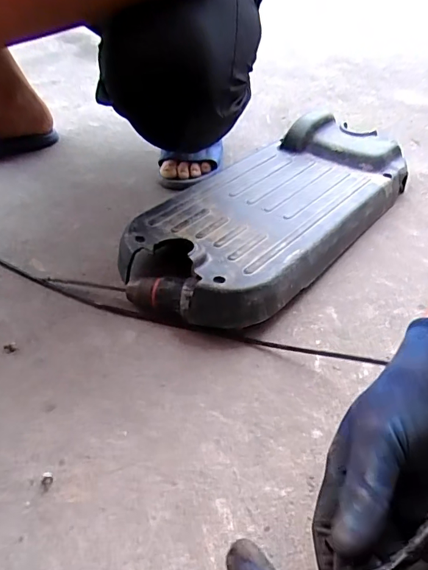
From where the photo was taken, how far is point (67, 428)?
1.495 feet

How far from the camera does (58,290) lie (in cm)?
58.6

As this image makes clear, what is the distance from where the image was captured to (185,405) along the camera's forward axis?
482mm

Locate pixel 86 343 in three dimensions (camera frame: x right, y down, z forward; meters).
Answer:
(-0.149, 0.068, 0.536)

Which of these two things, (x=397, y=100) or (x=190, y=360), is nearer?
(x=190, y=360)

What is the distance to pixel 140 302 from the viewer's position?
0.567 metres

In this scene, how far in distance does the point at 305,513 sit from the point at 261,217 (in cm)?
37.4

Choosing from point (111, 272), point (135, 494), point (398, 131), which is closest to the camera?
point (135, 494)

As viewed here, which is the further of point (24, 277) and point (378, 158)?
point (378, 158)

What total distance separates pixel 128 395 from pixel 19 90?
0.571m

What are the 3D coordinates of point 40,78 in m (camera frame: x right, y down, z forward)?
(-0.416, -0.496, 1.100)

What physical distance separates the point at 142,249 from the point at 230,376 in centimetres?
18.8

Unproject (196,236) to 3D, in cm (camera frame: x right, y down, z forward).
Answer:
(-2.3, -6.3, 59.6)

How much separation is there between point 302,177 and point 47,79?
728mm

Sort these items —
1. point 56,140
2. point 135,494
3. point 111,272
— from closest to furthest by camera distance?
point 135,494 < point 111,272 < point 56,140

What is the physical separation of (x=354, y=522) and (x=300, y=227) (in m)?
0.425

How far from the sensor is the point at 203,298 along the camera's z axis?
0.521 metres

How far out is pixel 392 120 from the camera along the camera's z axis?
98.5 cm

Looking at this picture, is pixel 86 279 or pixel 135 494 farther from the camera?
pixel 86 279

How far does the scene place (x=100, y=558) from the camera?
37.4cm

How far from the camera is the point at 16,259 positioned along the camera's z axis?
0.625m

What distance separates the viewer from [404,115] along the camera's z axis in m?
1.002

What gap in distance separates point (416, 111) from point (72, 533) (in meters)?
1.031
